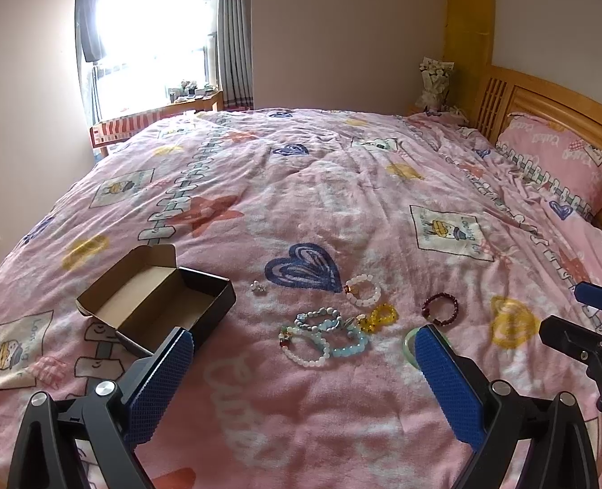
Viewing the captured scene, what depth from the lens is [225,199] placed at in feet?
2.020

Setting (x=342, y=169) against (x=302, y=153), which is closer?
(x=342, y=169)

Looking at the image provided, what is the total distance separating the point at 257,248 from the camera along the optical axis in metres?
0.486

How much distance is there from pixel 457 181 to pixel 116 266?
0.932 meters

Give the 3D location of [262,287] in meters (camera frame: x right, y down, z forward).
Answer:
(-0.060, 0.066, 0.423)

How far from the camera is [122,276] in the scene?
1.303 ft

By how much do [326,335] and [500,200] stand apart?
2.451 ft

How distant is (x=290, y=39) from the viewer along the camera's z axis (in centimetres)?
159.8

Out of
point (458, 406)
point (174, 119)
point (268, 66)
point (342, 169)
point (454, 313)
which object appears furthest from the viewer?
point (268, 66)

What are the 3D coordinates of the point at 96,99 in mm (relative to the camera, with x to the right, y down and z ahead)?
(-2203, -1609, 2065)

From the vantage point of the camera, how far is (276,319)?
379mm

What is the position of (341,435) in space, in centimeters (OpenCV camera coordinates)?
(4.5, 20.7, 24.6)

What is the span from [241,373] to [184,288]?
16.9cm

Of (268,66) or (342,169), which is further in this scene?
(268,66)

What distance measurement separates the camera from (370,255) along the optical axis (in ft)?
1.597

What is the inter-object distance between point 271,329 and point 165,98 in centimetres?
278.1

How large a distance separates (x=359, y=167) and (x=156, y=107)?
72.55 inches

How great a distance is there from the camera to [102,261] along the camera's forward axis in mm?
434

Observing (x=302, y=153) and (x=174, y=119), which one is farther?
(x=174, y=119)

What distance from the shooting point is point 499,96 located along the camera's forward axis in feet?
3.722

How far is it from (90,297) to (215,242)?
252mm

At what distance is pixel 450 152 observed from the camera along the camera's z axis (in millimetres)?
1031

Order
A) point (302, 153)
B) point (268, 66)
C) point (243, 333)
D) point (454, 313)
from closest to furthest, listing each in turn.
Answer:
point (243, 333)
point (454, 313)
point (302, 153)
point (268, 66)
